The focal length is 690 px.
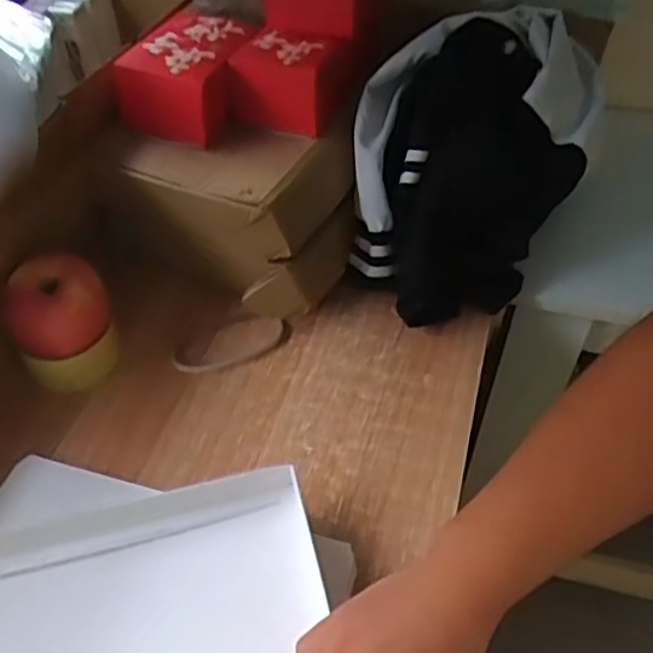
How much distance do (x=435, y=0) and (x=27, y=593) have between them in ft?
2.524

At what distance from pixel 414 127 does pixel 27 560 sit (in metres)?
0.464

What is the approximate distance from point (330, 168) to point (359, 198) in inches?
1.55

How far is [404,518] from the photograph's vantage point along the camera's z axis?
0.524m

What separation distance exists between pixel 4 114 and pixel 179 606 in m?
0.397

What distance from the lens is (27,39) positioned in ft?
1.677

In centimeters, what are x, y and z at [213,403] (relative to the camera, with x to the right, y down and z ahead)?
(-9.7, 6.6, 59.3)

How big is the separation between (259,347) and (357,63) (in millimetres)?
290

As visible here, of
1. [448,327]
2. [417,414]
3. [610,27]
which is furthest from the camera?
[610,27]

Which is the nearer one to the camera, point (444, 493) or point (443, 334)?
point (444, 493)

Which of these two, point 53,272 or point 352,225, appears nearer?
point 53,272

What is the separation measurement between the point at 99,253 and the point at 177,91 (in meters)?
0.164

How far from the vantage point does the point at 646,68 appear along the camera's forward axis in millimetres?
814

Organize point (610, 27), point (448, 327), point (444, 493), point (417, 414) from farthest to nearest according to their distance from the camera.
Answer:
point (610, 27)
point (448, 327)
point (417, 414)
point (444, 493)

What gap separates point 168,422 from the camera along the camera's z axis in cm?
58.1

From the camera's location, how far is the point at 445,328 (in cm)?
64.8

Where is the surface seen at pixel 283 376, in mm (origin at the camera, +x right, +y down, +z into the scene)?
(-39, 45, 620)

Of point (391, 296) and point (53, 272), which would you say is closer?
point (53, 272)

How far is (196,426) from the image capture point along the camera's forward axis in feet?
1.907

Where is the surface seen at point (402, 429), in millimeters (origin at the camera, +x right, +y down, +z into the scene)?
(63, 86, 578)

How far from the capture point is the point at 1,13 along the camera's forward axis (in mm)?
519

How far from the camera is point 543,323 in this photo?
2.345 ft

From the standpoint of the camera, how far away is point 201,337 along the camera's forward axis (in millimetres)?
650
